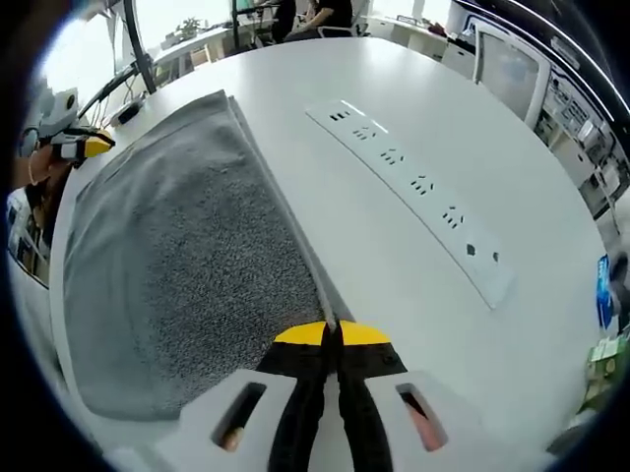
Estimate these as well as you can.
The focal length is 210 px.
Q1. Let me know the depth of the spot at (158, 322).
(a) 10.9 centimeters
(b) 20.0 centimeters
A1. (a)

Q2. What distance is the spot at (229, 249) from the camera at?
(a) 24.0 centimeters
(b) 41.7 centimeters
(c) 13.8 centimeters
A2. (c)

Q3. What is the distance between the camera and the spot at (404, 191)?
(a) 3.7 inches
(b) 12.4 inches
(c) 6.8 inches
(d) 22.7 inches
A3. (c)

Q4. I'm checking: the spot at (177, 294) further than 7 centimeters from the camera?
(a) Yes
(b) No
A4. (a)

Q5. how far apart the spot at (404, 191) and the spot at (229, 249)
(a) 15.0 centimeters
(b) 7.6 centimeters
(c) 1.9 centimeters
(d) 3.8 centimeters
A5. (a)

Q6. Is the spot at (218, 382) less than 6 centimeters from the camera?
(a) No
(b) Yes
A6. (a)

